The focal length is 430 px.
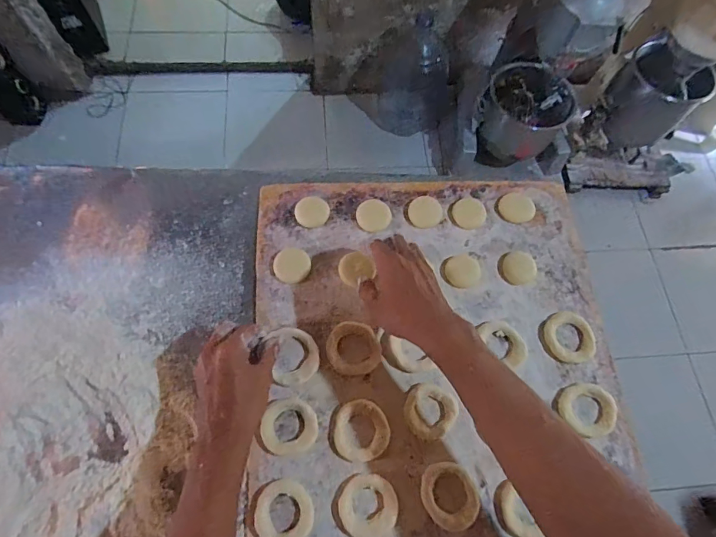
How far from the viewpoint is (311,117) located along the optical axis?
178.1 cm

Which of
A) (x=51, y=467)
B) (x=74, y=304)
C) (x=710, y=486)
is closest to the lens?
(x=51, y=467)

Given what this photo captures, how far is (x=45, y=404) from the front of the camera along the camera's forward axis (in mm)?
446

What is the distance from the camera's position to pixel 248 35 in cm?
196.0

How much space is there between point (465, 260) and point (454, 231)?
0.146 ft

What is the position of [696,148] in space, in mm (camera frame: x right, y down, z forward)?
(1480, -527, 1879)

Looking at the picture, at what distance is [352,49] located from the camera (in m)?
1.750

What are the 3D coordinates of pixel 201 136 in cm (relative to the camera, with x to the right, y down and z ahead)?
(-62.5, -52.4, 171.0)

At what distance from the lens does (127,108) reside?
1.771 metres

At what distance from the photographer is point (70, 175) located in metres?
0.572

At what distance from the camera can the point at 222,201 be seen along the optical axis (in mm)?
573

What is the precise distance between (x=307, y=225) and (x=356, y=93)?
57.55 inches

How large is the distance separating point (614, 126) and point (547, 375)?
1.572 m

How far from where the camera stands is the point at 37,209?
54.9cm

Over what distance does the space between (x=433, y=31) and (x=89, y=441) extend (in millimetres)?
1662

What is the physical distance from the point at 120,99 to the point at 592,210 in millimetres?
1979

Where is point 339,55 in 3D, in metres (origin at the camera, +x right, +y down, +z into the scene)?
(-0.076, -0.878, 1.768)

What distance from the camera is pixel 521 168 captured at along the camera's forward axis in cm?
164.4

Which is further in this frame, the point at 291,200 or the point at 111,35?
the point at 111,35

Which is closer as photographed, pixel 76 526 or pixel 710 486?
pixel 76 526

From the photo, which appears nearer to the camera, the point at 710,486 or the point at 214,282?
the point at 214,282

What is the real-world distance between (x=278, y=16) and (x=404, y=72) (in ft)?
2.357

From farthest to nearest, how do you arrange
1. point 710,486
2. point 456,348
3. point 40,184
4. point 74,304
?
point 710,486, point 40,184, point 74,304, point 456,348
